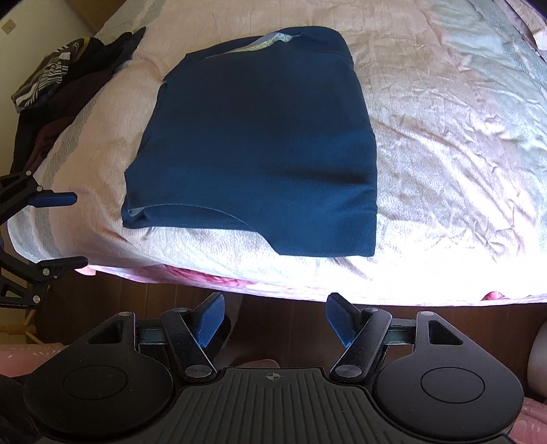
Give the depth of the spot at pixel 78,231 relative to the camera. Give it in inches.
Roughly 12.9 in from the viewpoint.
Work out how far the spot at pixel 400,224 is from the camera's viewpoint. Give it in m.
It's roughly 0.263 m from the lens.
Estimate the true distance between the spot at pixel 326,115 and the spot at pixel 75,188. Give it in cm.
I get 40.6 cm.
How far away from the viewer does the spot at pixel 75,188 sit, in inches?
Around 13.0 in.
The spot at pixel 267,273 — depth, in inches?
12.0 in.
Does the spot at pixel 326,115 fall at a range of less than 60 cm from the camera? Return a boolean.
True
